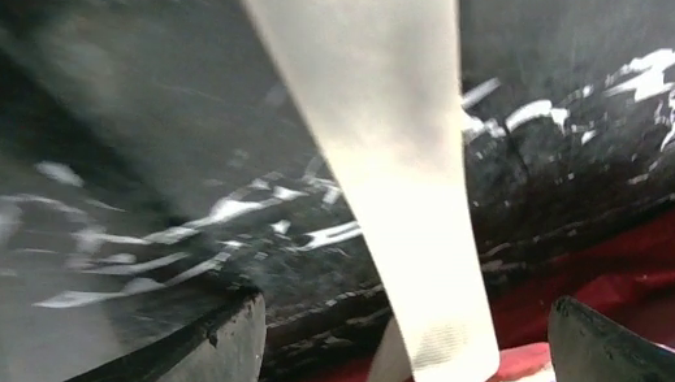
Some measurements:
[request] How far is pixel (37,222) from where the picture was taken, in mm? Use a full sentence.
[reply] Pixel (37,222) is at a depth of 92 mm.
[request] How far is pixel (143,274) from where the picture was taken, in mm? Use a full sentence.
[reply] Pixel (143,274) is at a depth of 119 mm.
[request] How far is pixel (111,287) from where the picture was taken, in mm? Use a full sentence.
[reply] Pixel (111,287) is at a depth of 120 mm.
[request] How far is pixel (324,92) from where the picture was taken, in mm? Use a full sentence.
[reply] Pixel (324,92) is at a depth of 86 mm.
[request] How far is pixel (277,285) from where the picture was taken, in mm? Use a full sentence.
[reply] Pixel (277,285) is at a depth of 148 mm.
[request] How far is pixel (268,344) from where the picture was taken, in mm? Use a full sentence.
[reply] Pixel (268,344) is at a depth of 197 mm.
